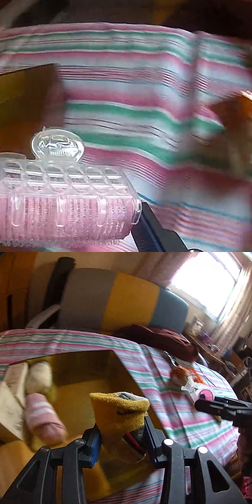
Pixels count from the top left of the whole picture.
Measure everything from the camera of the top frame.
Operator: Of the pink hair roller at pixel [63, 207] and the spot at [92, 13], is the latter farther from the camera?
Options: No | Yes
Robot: Yes
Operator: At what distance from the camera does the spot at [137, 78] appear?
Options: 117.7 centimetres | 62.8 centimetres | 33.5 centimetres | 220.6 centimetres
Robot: 33.5 centimetres
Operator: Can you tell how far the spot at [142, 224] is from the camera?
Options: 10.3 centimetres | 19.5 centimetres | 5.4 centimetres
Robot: 10.3 centimetres
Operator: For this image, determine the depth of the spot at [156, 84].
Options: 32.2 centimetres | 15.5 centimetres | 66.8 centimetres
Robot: 32.2 centimetres
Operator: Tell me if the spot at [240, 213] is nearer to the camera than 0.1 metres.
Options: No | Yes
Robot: No
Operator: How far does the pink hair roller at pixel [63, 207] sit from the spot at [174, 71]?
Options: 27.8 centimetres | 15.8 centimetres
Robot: 27.8 centimetres
